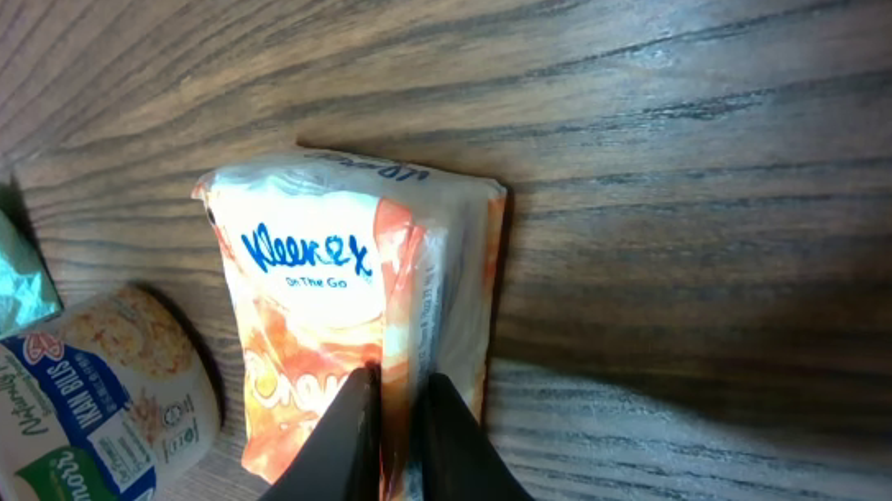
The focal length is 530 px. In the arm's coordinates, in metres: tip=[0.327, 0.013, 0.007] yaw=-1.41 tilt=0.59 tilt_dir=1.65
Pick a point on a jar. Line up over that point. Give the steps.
Jar: at (66, 386)
Where the gripper would land: (403, 398)
Error right in the picture ≈ -0.096 m
Error up in the picture ≈ -0.032 m (measured in the arm's xy plane; from this camera angle, the point appears above the landing spot)
Picture right, in the arm's axes = (cos(yaw), sin(yaw)) = (cos(-1.41), sin(-1.41)) = (0.160, -0.987)
Picture up, in the arm's axes = (-sin(yaw), cos(yaw)) = (0.987, 0.160)
Move = error right × picture right + error up × picture up = -0.096 × (0.160, -0.987) + (-0.032) × (0.987, 0.160) = (-0.047, 0.090) m
Target = tip + move = (0.327, 0.013) + (-0.047, 0.090) = (0.280, 0.103) m
Length of the move = √((-0.047)² + 0.090²) = 0.102 m
Lined up to begin with (within 0.02 m)? 0.102 ≥ 0.02, so no
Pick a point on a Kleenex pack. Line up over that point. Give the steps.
Kleenex pack: at (342, 288)
Where the gripper would land: (403, 398)
Error right in the picture ≈ -0.011 m
Error up in the picture ≈ 0.020 m
Picture right, in the arm's axes = (cos(yaw), sin(yaw)) = (cos(-1.41), sin(-1.41)) = (0.160, -0.987)
Picture up, in the arm's axes = (-sin(yaw), cos(yaw)) = (0.987, 0.160)
Move = error right × picture right + error up × picture up = -0.011 × (0.160, -0.987) + 0.020 × (0.987, 0.160) = (0.018, 0.014) m
Target = tip + move = (0.327, 0.013) + (0.018, 0.014) = (0.345, 0.027) m
Length of the move = √(0.018² + 0.014²) = 0.023 m
Lined up to begin with (within 0.02 m)? 0.023 ≥ 0.02, so no
